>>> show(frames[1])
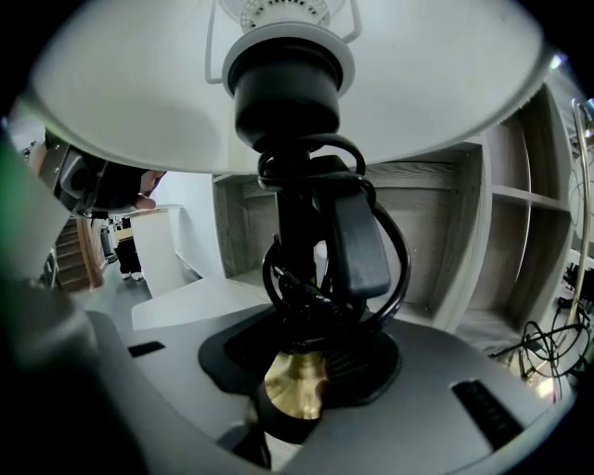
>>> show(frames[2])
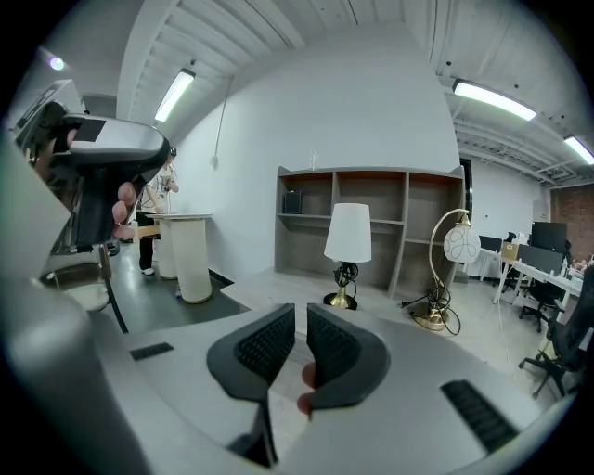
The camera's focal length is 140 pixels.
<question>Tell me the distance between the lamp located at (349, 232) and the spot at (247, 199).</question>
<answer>About 89.6 cm apart.</answer>
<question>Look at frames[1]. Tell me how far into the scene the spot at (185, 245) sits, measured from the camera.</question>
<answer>122.0 cm.</answer>
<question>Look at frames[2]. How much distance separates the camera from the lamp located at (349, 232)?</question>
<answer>Approximately 37.9 cm.</answer>
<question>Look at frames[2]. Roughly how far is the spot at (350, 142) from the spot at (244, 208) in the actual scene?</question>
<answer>Roughly 86.4 cm in a straight line.</answer>
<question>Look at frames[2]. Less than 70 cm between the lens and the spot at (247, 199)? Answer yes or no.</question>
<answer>No.</answer>
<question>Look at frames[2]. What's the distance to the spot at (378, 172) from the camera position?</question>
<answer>I'd estimate 49.7 cm.</answer>
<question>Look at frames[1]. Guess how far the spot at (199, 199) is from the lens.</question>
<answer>81.8 cm from the camera.</answer>
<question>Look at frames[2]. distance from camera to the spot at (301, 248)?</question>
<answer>Around 81.9 cm.</answer>
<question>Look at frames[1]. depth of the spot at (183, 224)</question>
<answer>Close to 113.1 cm.</answer>
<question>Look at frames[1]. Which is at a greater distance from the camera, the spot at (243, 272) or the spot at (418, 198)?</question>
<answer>The spot at (243, 272).</answer>
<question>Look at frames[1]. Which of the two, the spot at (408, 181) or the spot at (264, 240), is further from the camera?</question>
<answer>The spot at (264, 240) sits farther back.</answer>
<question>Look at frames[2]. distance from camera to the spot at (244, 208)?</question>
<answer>About 105.8 cm.</answer>
